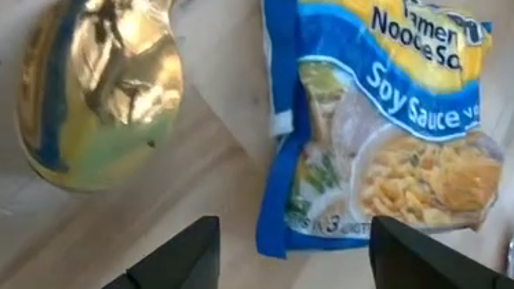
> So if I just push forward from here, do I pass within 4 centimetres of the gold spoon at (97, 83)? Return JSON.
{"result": false}
